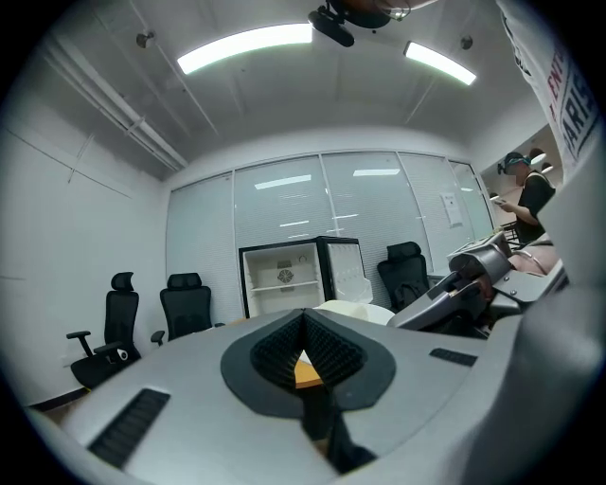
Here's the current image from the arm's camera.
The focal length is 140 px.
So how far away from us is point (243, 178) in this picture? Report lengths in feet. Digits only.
5.1
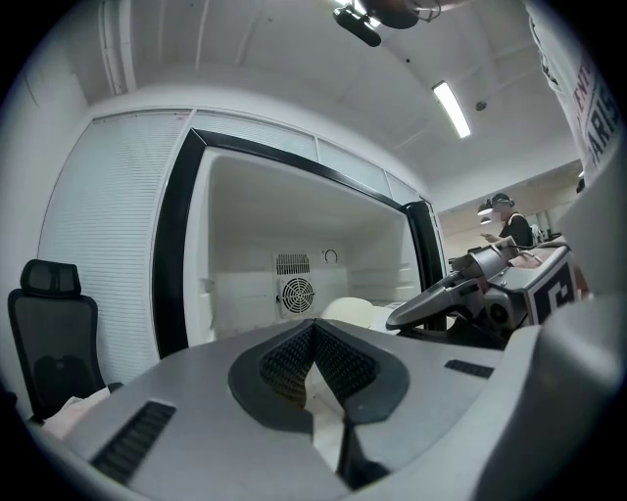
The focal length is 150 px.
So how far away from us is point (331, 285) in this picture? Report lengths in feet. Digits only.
1.3
